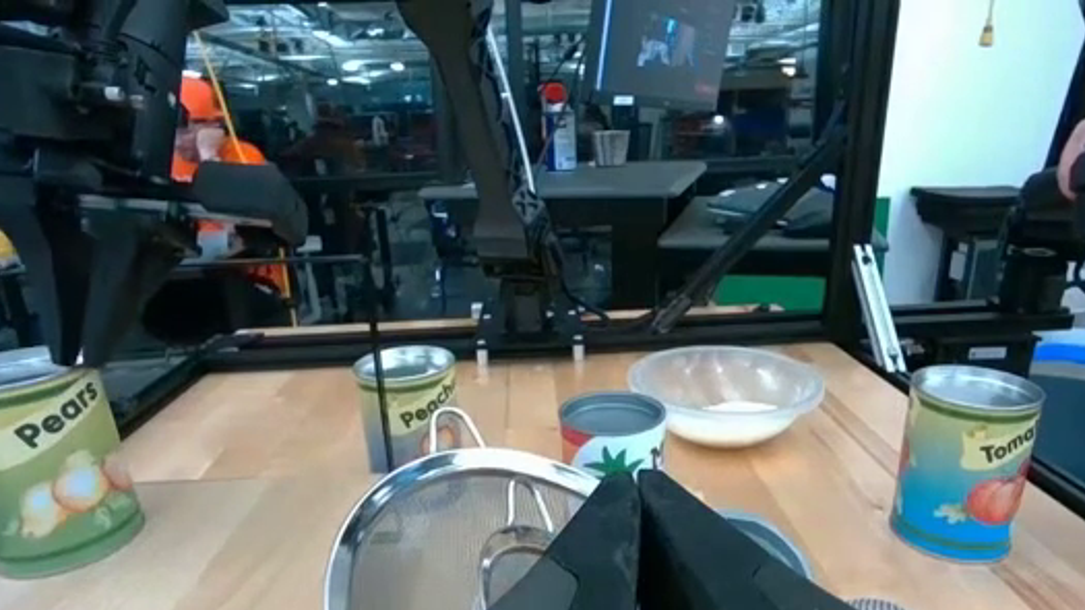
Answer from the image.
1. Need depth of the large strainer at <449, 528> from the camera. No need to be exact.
roughly 30 cm
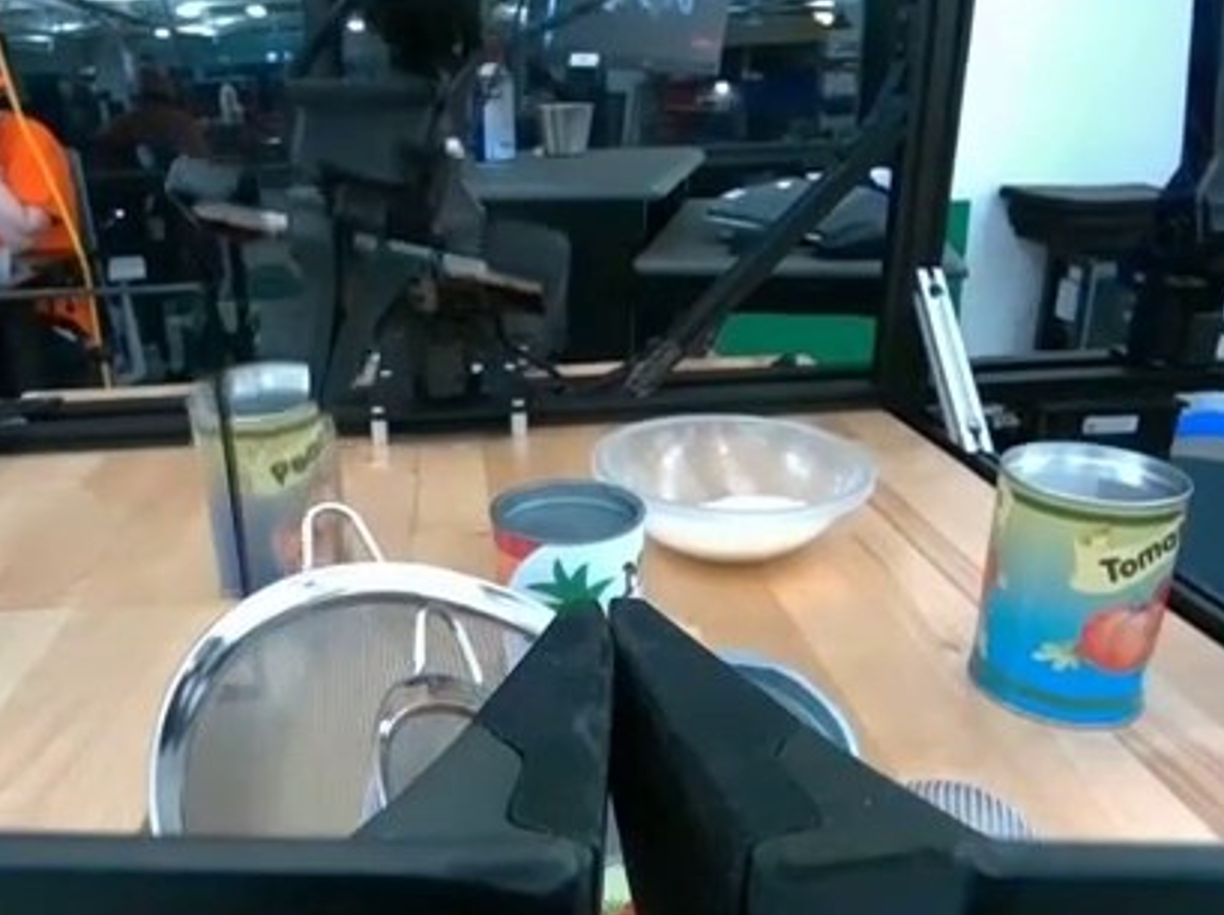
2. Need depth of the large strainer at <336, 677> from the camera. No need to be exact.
roughly 30 cm
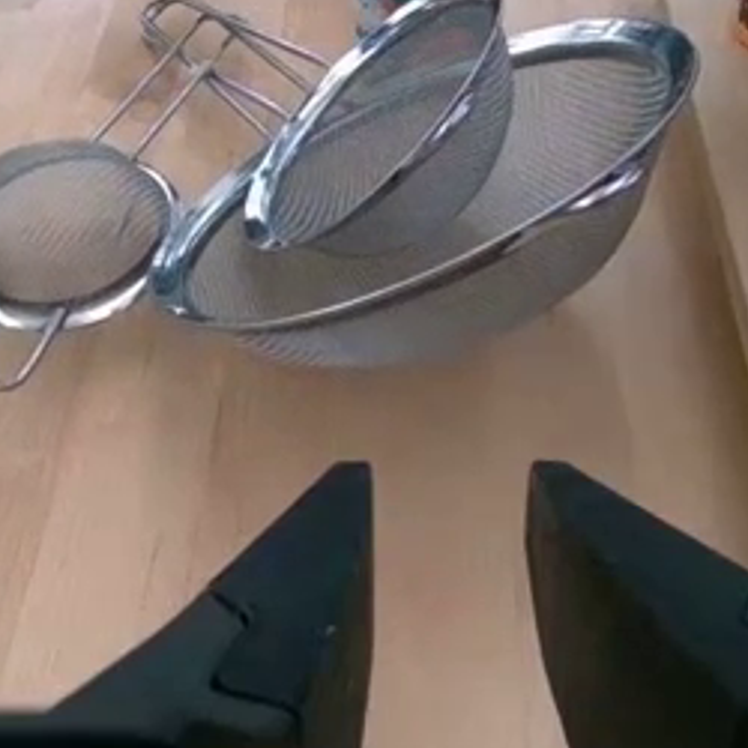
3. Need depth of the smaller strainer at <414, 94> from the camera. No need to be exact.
roughly 33 cm
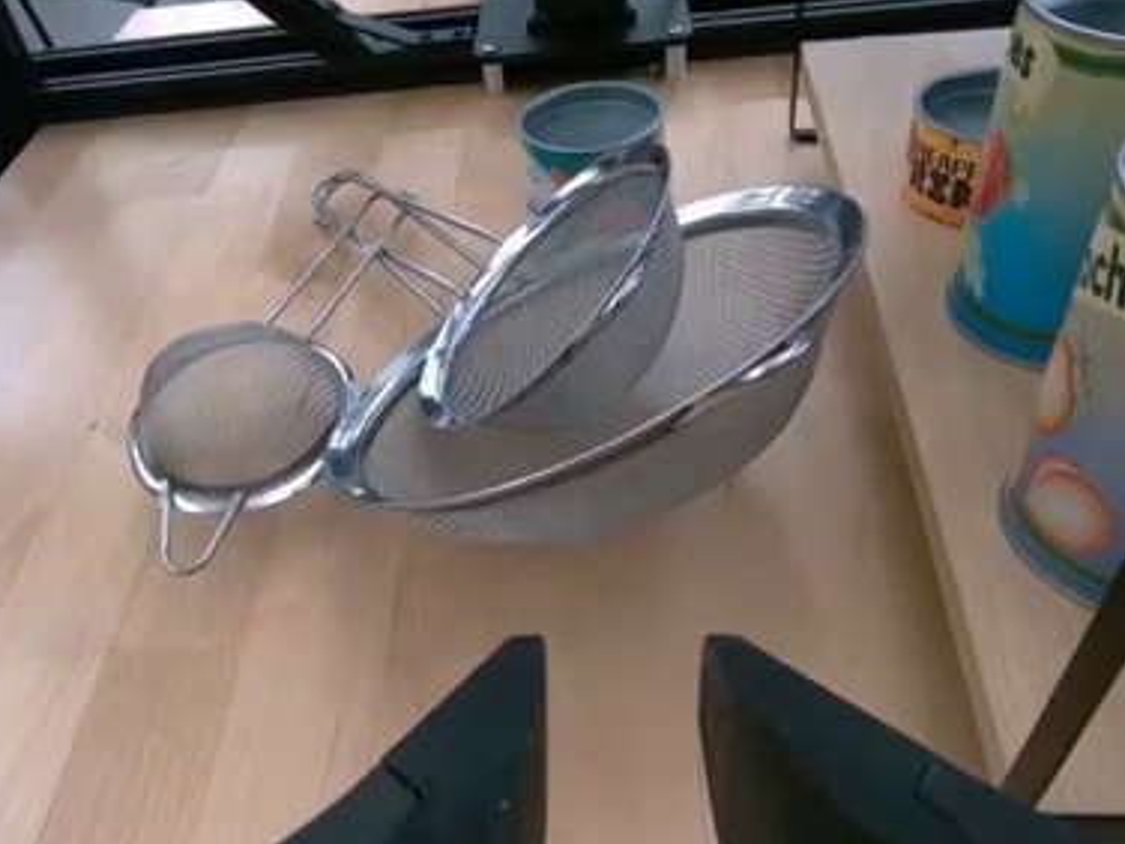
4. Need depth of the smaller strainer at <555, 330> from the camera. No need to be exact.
roughly 32 cm
